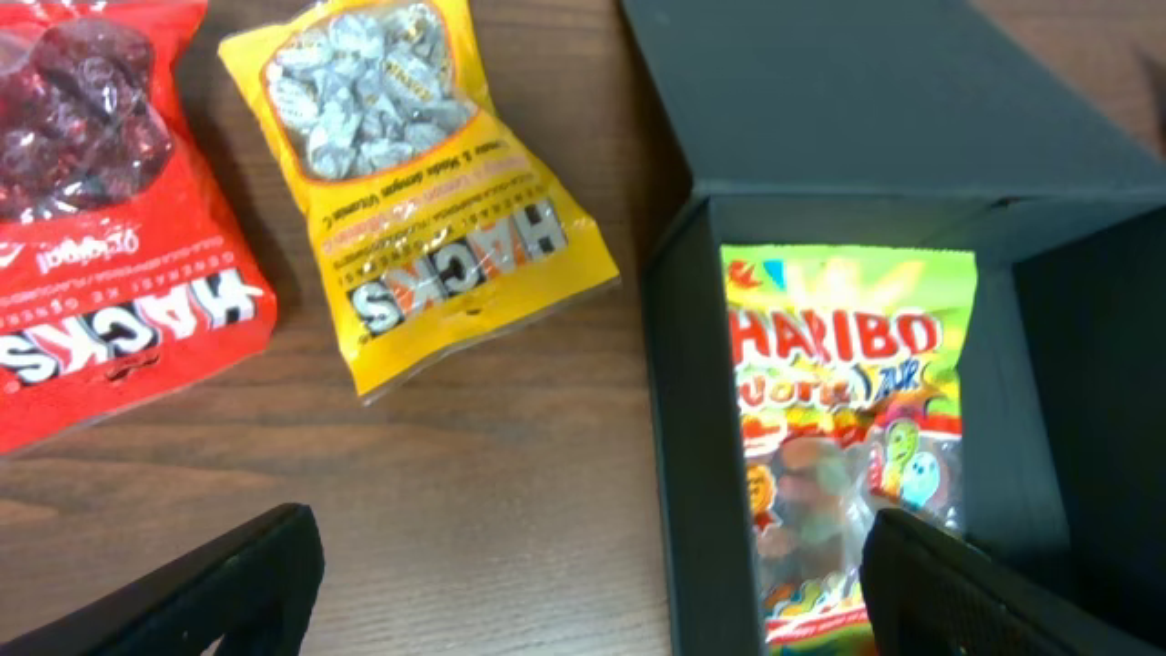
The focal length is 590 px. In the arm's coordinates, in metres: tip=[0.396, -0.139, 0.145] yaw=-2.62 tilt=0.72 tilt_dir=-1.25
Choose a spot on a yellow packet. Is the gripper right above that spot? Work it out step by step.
Yellow packet: pixel (456, 237)
Where the gripper would land: (518, 502)
Error right in the image: about -0.030 m
Error up in the image: about 0.102 m
Image right, in the arm's axes = (cos(yaw), sin(yaw)) = (cos(-2.62), sin(-2.62)) = (-0.867, -0.498)
Image up, in the arm's axes = (-sin(yaw), cos(yaw)) = (0.498, -0.867)
Move = error right * image right + error up * image up = -0.030 * (-0.867, -0.498) + 0.102 * (0.498, -0.867) = (0.077, -0.073) m
New position = tip + move = (0.396, -0.139) + (0.077, -0.073) = (0.473, -0.212) m
Length of the move = sqrt(0.077^2 + (-0.073)^2) = 0.106 m
Lined up (within 0.02 m)? 0.106 >= 0.02, so no
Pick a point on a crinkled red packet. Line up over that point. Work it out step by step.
Crinkled red packet: pixel (135, 292)
Where the gripper would land: (518, 502)
Error right in the image: about -0.140 m
Error up in the image: about 0.072 m
Image right, in the arm's axes = (cos(yaw), sin(yaw)) = (cos(-2.62), sin(-2.62)) = (-0.867, -0.498)
Image up, in the arm's axes = (-sin(yaw), cos(yaw)) = (0.498, -0.867)
Move = error right * image right + error up * image up = -0.140 * (-0.867, -0.498) + 0.072 * (0.498, -0.867) = (0.157, 0.007) m
New position = tip + move = (0.396, -0.139) + (0.157, 0.007) = (0.553, -0.132) m
Length of the move = sqrt(0.157^2 + 0.007^2) = 0.157 m
Lined up before the move (within 0.02 m)? 0.157 >= 0.02, so no
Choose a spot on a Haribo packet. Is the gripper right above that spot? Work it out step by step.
Haribo packet: pixel (848, 312)
Where the gripper would land: (518, 502)
Error right in the image: about 0.138 m
Error up in the image: about 0.081 m
Image right, in the arm's axes = (cos(yaw), sin(yaw)) = (cos(-2.62), sin(-2.62)) = (-0.867, -0.498)
Image up, in the arm's axes = (-sin(yaw), cos(yaw)) = (0.498, -0.867)
Move = error right * image right + error up * image up = 0.138 * (-0.867, -0.498) + 0.081 * (0.498, -0.867) = (-0.079, -0.139) m
New position = tip + move = (0.396, -0.139) + (-0.079, -0.139) = (0.317, -0.278) m
Length of the move = sqrt((-0.079)^2 + (-0.139)^2) = 0.160 m
Lined up (within 0.02 m)? 0.160 >= 0.02, so no
